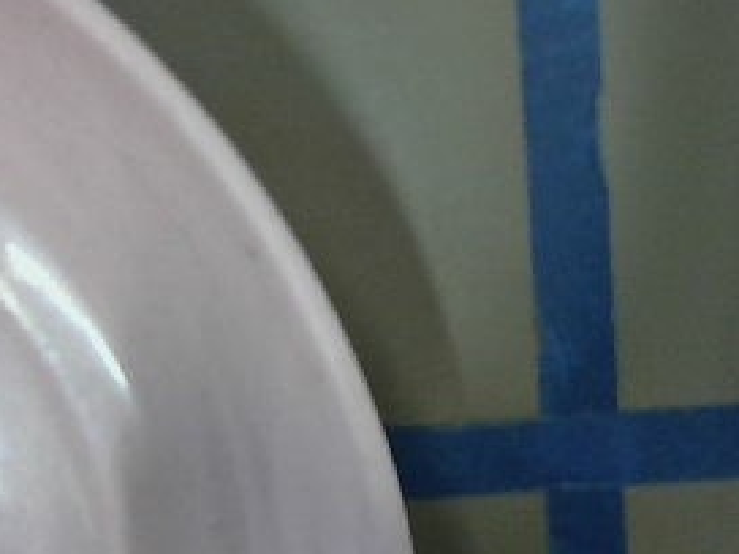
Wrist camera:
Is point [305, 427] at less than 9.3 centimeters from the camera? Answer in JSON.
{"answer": false}
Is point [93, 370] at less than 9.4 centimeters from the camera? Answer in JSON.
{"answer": false}
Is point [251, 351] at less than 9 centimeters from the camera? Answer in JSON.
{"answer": false}
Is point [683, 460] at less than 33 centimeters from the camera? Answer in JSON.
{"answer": true}
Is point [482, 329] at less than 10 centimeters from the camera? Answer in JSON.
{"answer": false}
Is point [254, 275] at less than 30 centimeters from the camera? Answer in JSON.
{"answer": true}
